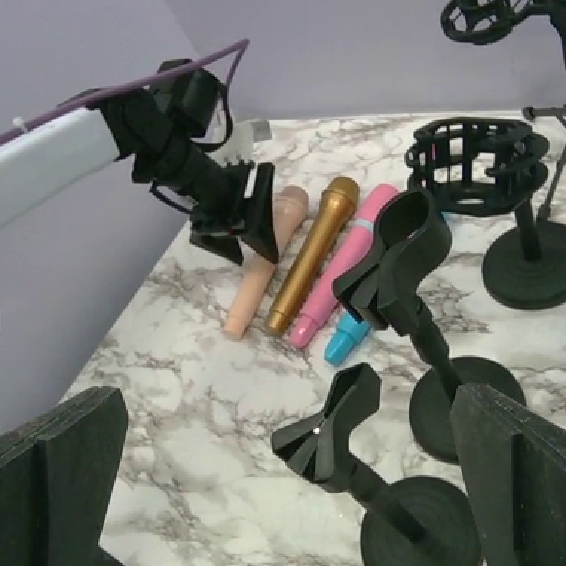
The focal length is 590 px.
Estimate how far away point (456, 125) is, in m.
0.46
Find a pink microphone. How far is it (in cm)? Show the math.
Position in the image: (318, 306)
Opposite edges: (296, 347), (388, 186)
Size in the image = sqrt((388 - 296)^2 + (347 - 186)^2) = 185 px
True size ≈ 23.3 cm
Distance from the camera = focal length * true size / size in the image = 590 * 23.3 / 185 = 74.3 cm
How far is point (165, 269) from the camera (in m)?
0.91
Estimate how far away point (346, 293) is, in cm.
39.4
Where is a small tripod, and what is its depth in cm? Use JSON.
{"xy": [493, 5], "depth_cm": 57.9}
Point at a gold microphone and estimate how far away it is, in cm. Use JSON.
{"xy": [339, 201], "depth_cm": 75.7}
